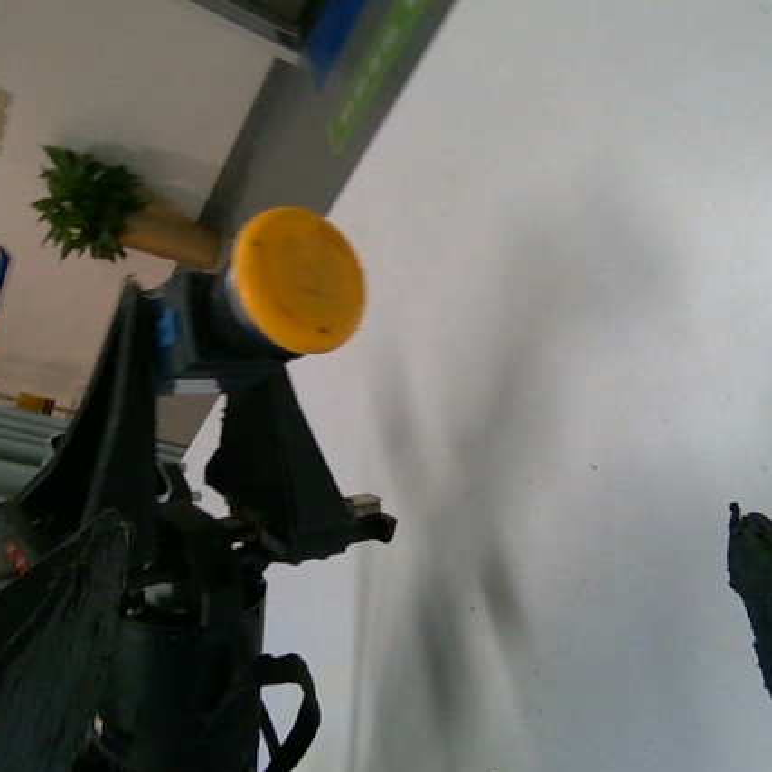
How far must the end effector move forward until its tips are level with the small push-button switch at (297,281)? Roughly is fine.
9 cm or so.
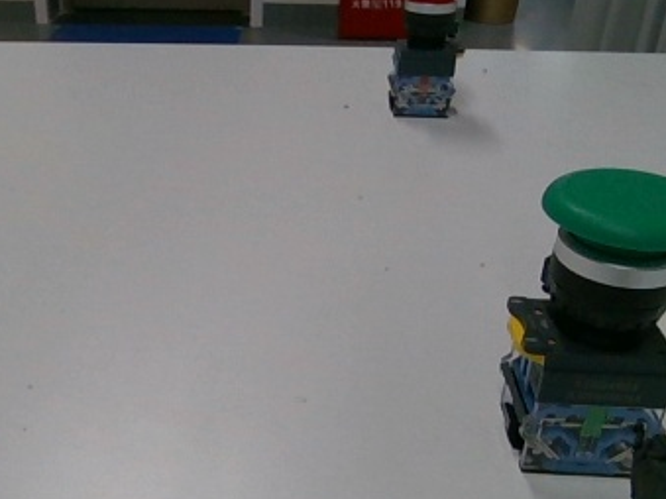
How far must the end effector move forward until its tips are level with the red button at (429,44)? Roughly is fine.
37 cm or so.
